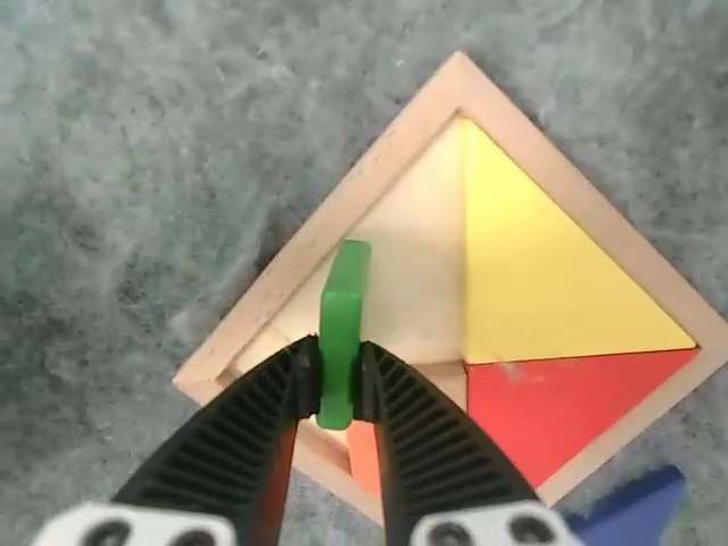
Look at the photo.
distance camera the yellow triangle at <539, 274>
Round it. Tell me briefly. Approximately 14cm.
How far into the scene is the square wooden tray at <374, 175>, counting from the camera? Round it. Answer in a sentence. Its depth is about 14cm.
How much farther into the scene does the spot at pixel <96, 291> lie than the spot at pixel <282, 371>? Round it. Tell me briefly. 4cm.
